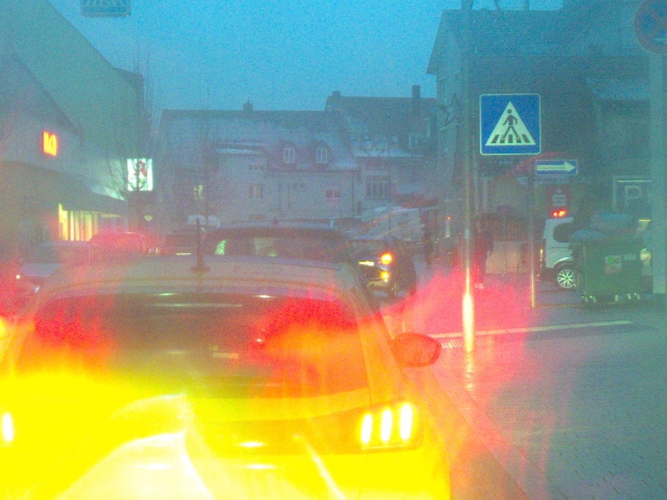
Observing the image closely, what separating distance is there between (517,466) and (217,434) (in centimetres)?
667

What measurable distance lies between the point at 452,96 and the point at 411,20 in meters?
1.05

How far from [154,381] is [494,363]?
15366 millimetres

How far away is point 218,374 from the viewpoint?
18.2 ft

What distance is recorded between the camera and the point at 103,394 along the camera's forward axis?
543cm

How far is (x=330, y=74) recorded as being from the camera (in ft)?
73.1

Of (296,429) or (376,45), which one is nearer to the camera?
(296,429)

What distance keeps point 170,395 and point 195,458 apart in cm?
24

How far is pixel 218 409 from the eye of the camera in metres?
5.40

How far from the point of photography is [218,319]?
18.9ft

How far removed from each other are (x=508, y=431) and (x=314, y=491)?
347 inches

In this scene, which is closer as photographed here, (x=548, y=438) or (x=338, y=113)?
(x=548, y=438)

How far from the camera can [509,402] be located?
15998mm

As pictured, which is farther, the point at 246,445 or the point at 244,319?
the point at 244,319

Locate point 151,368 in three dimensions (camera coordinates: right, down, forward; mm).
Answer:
(-563, 363, 5565)

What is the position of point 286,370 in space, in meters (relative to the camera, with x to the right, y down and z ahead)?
(-0.14, 0.35, 5.36)

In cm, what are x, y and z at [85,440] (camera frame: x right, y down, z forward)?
(-73, 56, 533)

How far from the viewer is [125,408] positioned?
5.38m

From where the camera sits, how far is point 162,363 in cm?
567

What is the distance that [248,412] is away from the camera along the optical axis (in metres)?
5.34

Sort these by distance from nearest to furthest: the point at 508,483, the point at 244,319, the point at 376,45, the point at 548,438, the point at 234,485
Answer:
the point at 234,485
the point at 244,319
the point at 508,483
the point at 548,438
the point at 376,45

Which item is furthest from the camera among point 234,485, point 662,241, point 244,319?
point 662,241

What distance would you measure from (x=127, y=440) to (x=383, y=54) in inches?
675
